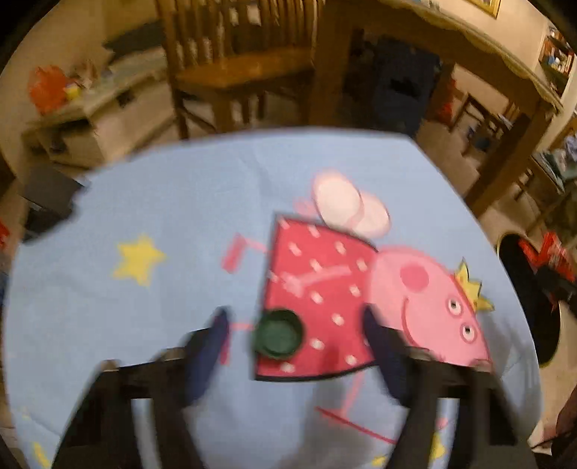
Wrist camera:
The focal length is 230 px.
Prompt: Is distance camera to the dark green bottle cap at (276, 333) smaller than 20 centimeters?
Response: yes

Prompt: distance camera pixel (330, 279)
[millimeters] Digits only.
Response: 166

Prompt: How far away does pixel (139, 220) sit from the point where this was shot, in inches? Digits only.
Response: 7.4

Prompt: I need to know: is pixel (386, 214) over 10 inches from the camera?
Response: no

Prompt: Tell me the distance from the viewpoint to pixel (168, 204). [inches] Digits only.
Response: 7.9

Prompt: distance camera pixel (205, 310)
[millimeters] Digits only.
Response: 147

